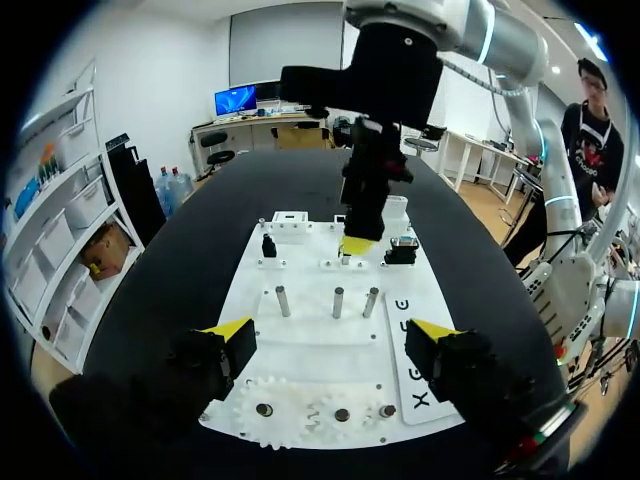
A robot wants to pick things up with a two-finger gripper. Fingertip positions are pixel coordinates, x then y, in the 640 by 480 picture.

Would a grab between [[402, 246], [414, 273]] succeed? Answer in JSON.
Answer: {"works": true}

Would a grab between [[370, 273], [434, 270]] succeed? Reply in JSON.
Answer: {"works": false, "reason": "misses"}

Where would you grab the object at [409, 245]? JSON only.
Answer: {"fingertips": [[375, 256], [421, 258]]}

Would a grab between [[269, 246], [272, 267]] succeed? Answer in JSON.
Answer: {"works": true}

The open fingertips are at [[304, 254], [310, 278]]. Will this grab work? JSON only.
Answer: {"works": false, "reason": "misses"}

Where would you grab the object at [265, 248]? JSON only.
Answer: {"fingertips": [[251, 265], [287, 247]]}

